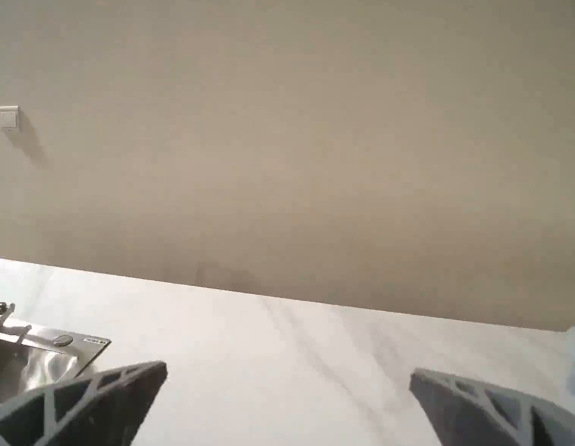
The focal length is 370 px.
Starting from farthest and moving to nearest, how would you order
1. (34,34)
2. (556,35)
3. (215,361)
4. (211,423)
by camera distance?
(34,34) → (556,35) → (215,361) → (211,423)

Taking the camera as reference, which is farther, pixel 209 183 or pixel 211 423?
pixel 209 183

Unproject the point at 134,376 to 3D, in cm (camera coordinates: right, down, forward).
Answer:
(-4.0, 3.9, 9.0)

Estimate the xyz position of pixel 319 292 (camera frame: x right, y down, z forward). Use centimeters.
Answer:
(10.8, 22.3, 119.3)

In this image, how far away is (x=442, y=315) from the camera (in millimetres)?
1173

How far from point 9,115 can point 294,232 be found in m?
0.99

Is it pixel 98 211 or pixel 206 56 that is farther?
pixel 98 211

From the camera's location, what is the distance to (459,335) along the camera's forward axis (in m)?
0.81

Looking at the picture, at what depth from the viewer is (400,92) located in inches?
39.60

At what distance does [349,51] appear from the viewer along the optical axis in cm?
98.8

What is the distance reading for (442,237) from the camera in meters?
1.10

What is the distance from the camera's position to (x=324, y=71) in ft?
3.31

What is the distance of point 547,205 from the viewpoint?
1044mm

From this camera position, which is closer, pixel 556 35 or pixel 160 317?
pixel 160 317

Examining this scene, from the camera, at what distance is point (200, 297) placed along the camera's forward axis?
895mm

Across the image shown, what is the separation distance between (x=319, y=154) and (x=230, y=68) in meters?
0.34

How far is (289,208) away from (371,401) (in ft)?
2.14

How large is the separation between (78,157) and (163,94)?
0.35 m

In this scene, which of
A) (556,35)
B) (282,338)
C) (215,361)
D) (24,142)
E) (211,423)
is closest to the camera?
(211,423)

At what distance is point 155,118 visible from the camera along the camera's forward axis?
1.08 m

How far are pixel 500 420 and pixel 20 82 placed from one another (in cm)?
143.5

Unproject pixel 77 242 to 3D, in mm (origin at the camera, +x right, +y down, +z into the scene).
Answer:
(-720, 55, 1226)

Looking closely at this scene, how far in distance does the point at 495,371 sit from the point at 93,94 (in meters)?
1.27
